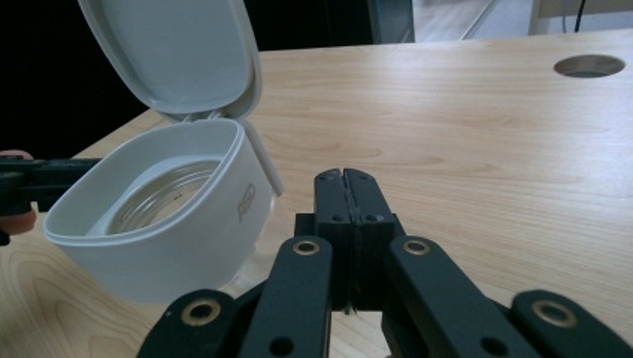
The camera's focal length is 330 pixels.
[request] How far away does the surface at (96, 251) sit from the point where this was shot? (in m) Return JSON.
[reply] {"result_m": 0.100}
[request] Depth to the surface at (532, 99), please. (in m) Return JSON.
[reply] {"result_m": 0.274}
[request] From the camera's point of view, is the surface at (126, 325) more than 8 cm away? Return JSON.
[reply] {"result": true}
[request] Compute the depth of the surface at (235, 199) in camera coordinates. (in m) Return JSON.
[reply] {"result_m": 0.114}
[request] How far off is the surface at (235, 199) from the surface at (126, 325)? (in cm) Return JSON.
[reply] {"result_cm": 15.1}
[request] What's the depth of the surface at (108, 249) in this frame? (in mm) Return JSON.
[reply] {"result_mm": 99}
